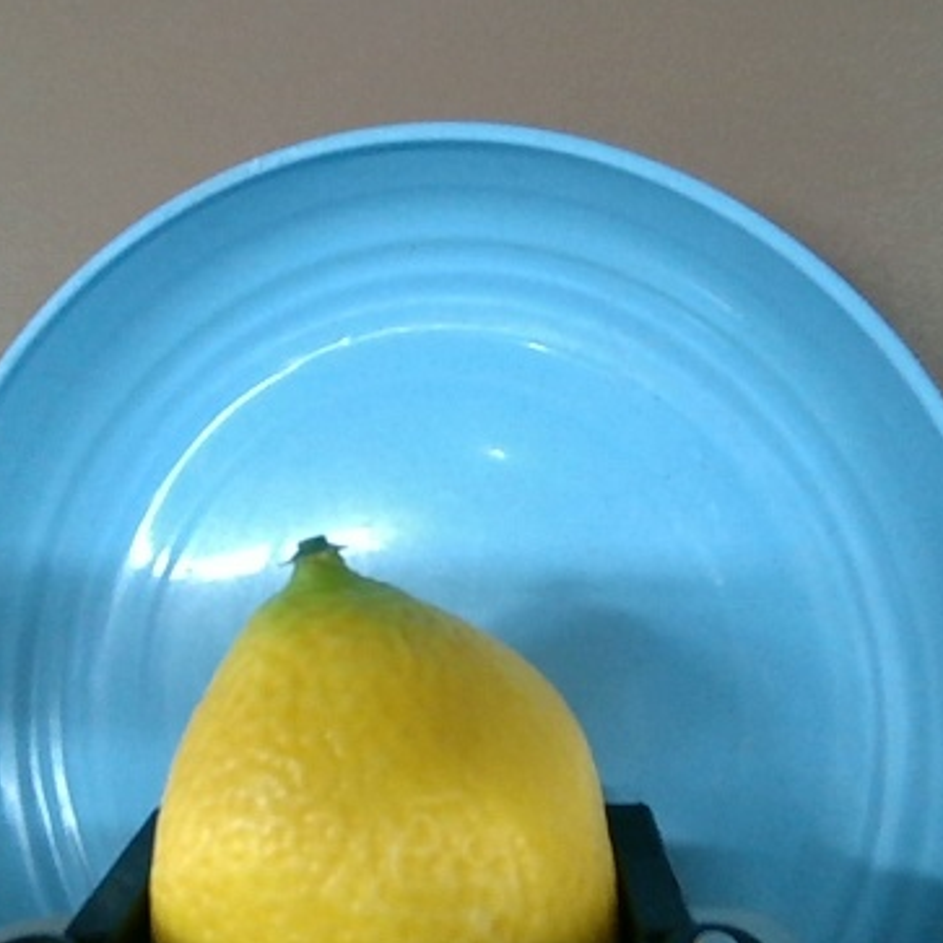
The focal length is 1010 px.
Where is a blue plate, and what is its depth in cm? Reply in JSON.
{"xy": [585, 409], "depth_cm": 17.2}
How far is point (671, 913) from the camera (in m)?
0.122
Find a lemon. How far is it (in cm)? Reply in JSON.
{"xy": [385, 894], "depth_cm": 11.3}
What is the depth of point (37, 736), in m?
0.194
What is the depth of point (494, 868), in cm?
11.6
